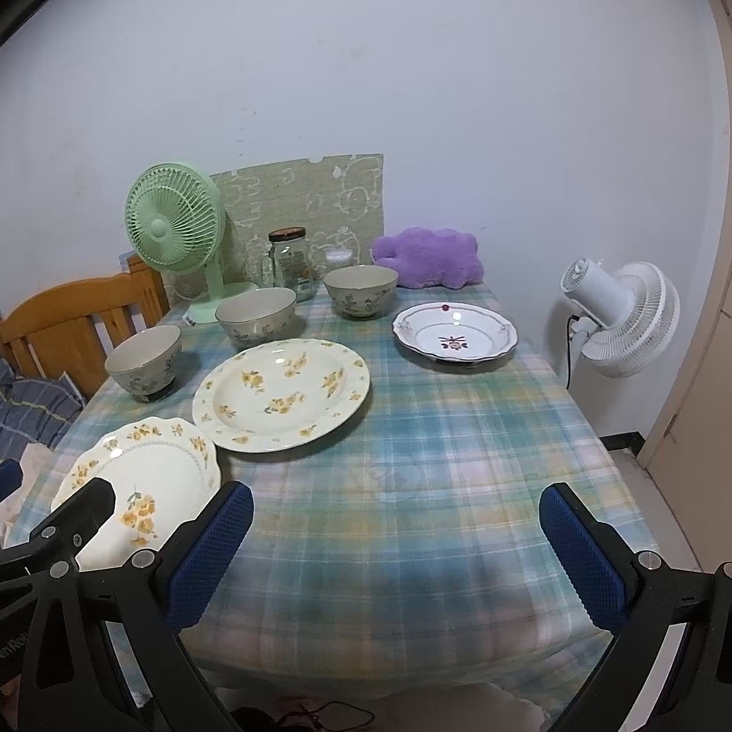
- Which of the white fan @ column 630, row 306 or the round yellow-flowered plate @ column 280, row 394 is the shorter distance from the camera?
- Pretty sure it's the round yellow-flowered plate.
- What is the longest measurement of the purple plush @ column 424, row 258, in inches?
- Probably 9 inches.
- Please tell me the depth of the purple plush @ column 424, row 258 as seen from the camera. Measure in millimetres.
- Roughly 652 millimetres from the viewpoint.
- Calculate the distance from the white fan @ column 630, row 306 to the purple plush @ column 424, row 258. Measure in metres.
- That's roughly 0.46 metres.
